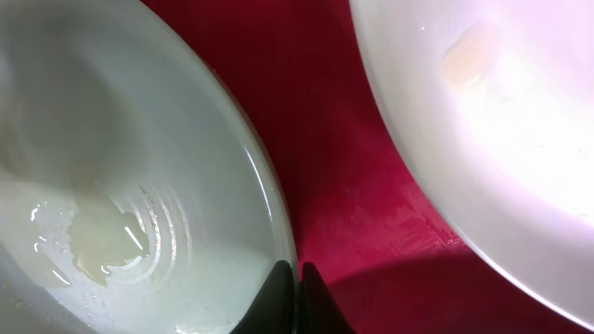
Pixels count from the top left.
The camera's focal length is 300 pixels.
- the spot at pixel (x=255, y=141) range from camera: 9.6 cm
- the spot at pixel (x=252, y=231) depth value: 10.8 cm
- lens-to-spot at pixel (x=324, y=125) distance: 8.9 cm
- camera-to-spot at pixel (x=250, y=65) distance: 9.0 cm
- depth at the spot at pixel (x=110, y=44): 9.8 cm
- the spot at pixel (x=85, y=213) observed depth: 12.8 cm
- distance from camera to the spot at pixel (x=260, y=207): 10.3 cm
